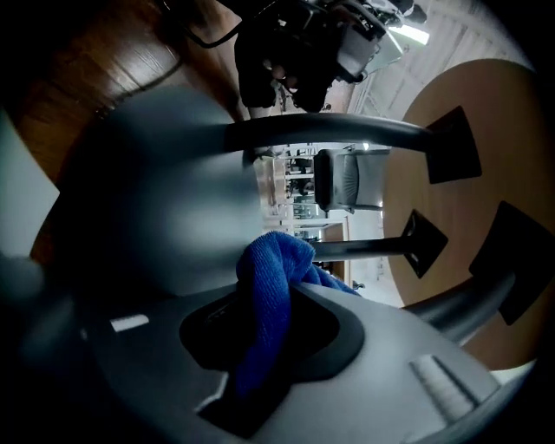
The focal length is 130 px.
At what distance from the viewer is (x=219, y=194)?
29.7 cm

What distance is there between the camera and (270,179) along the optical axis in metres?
0.89

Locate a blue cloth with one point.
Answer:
[269, 295]

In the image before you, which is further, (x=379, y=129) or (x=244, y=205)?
(x=244, y=205)

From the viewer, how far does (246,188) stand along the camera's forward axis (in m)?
0.47

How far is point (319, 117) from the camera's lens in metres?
0.26

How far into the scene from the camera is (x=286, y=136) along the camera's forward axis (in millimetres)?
294

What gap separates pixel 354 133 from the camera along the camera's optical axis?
25.5 cm

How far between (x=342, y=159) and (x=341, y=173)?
107mm

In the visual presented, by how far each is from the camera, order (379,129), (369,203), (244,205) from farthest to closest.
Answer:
(369,203), (244,205), (379,129)

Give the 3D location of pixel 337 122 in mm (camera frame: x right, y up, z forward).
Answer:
(150, 223, 252)

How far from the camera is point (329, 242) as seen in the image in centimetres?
46.1

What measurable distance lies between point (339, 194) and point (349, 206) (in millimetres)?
138

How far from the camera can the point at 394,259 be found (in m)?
0.53

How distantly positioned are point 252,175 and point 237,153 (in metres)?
0.15

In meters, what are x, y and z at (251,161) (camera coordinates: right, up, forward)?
(-0.092, 0.230, 0.513)

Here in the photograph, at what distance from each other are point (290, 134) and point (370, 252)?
479 mm
